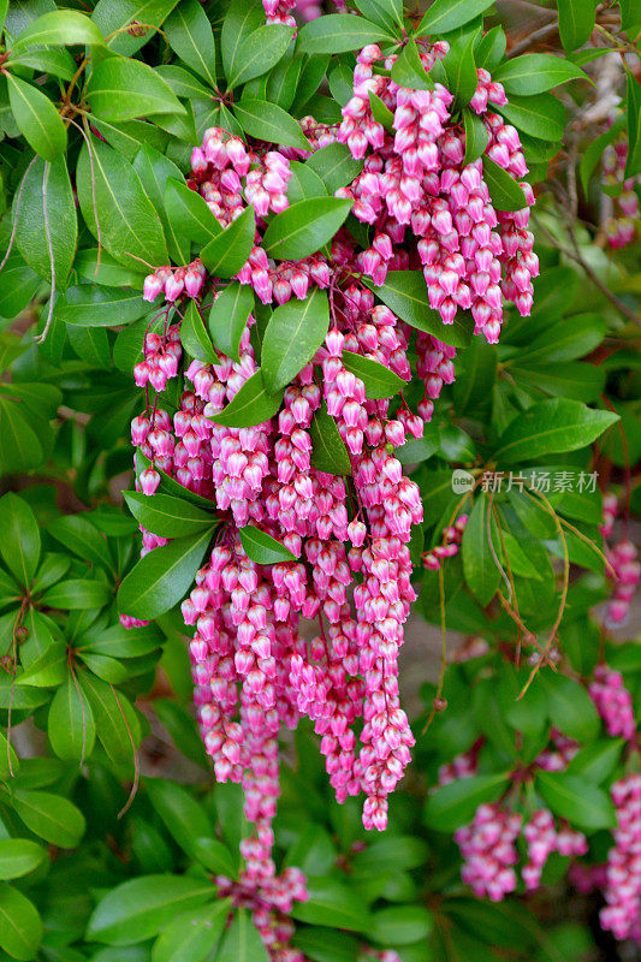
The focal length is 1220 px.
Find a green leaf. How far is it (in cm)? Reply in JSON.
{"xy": [118, 208], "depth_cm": 38.5}
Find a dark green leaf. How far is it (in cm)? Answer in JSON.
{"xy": [144, 907], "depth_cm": 51.8}
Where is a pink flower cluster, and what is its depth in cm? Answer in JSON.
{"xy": [438, 194], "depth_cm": 38.4}
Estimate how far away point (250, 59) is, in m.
0.398
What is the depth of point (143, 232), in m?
0.384
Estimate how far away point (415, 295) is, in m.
0.396
